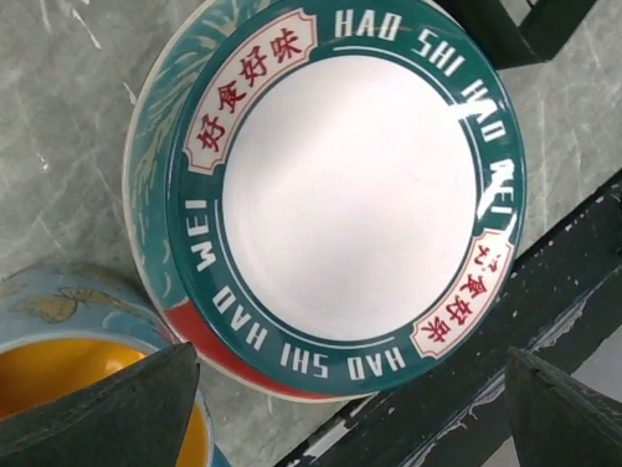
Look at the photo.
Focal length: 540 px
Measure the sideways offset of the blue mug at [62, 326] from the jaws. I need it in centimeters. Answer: left 8.4 cm
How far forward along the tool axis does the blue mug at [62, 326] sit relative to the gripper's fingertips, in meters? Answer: 0.009 m
